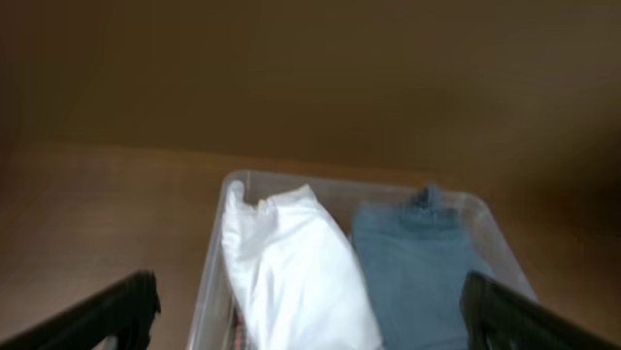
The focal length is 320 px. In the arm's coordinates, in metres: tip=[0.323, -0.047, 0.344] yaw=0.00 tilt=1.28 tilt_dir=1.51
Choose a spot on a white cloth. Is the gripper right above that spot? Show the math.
White cloth: at (292, 272)
Going straight down, the gripper lands: below the image
Offset right in the image ≈ 0.020 m
Offset up in the image ≈ 0.134 m
Image right, in the arm's axes = (cos(yaw), sin(yaw)) = (cos(0.00), sin(0.00)) = (1.000, 0.000)
Image up, in the arm's axes = (-sin(yaw), cos(yaw)) = (0.000, 1.000)
Move = offset right × image right + offset up × image up = 0.020 × (1.000, 0.000) + 0.134 × (0.000, 1.000) = (0.020, 0.134) m
Target = tip + move = (0.323, -0.047) + (0.020, 0.134) = (0.343, 0.087) m
Length of the move = √(0.020² + 0.134²) = 0.135 m
Lined up (within 0.02 m)? 0.135 ≥ 0.02, so no
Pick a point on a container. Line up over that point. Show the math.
Container: at (215, 267)
Going straight down, the gripper lands: below the image
Offset right in the image ≈ -0.063 m
Offset up in the image ≈ 0.132 m
Image right, in the arm's axes = (cos(yaw), sin(yaw)) = (cos(0.00), sin(0.00)) = (1.000, 0.000)
Image up, in the arm's axes = (-sin(yaw), cos(yaw)) = (0.000, 1.000)
Move = offset right × image right + offset up × image up = -0.063 × (1.000, 0.000) + 0.132 × (0.000, 1.000) = (-0.063, 0.132) m
Target = tip + move = (0.323, -0.047) + (-0.063, 0.132) = (0.260, 0.085) m
Length of the move = √((-0.063)² + 0.132²) = 0.146 m
Lined up before moving (within 0.02 m)? 0.146 ≥ 0.02, so no
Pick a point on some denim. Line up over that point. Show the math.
Denim: at (417, 262)
Going straight down, the gripper lands: below the image
Offset right in the image ≈ 0.178 m
Offset up in the image ≈ 0.167 m
Image right, in the arm's axes = (cos(yaw), sin(yaw)) = (cos(0.00), sin(0.00)) = (1.000, 0.000)
Image up, in the arm's axes = (-sin(yaw), cos(yaw)) = (0.000, 1.000)
Move = offset right × image right + offset up × image up = 0.178 × (1.000, 0.000) + 0.167 × (0.000, 1.000) = (0.178, 0.167) m
Target = tip + move = (0.323, -0.047) + (0.178, 0.167) = (0.501, 0.120) m
Length of the move = √(0.178² + 0.167²) = 0.244 m
Lined up before moving (within 0.02 m)? 0.244 ≥ 0.02, so no
